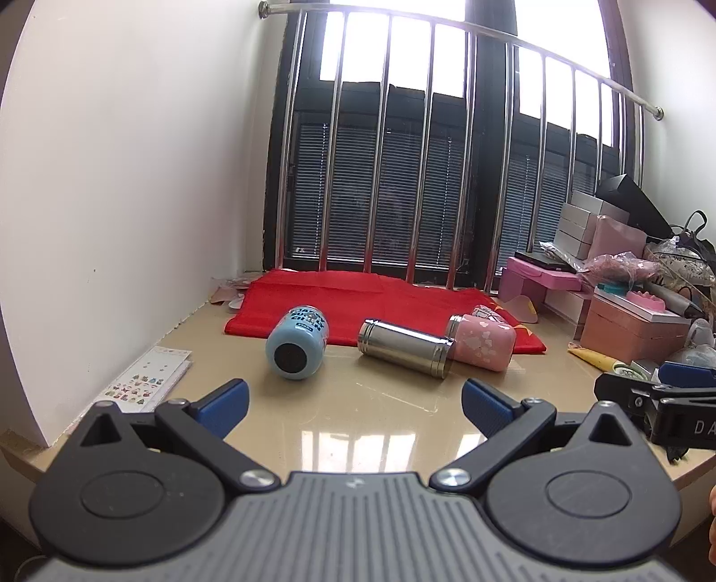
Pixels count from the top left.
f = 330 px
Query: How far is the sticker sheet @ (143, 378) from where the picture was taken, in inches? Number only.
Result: 15.9
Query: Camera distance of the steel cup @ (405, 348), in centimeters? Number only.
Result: 51.5
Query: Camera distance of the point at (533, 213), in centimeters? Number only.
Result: 96.5
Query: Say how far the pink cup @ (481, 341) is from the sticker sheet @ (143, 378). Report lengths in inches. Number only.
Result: 20.8
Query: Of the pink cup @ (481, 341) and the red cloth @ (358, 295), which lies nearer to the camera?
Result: pink cup
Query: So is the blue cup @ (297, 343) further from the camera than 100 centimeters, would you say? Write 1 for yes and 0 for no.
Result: 0
